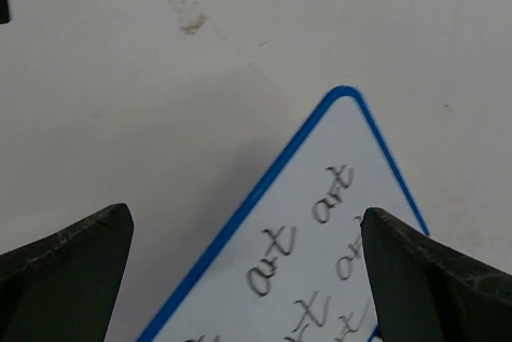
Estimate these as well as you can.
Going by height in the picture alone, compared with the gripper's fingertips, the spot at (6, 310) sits lower.
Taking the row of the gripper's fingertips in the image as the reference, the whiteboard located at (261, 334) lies below it.
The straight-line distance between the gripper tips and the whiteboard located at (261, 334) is 14.1 cm.
